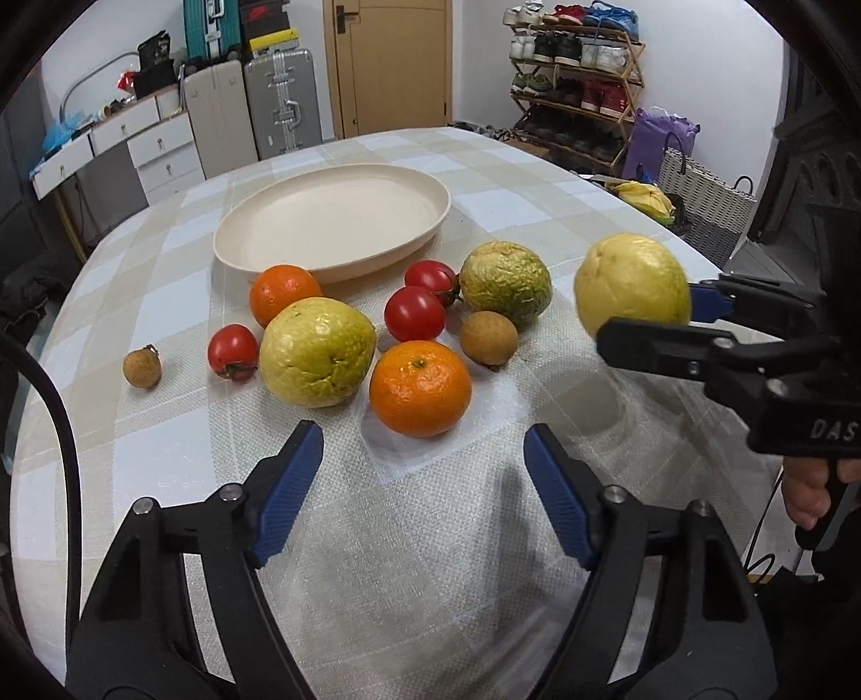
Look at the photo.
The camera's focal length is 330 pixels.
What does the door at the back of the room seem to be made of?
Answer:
Wood
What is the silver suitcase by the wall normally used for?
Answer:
It is used for carrying clothes and belongings when travelling.
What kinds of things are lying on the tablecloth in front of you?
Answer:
Oranges, small tomatoes, wrinkled yellow-green fruits, small brown fruits and a plate
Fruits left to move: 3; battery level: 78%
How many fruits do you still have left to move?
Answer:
3 fruits
Looking at the picture, what's the actual width of the orange at (421, 388)?
Answer:
47 mm.
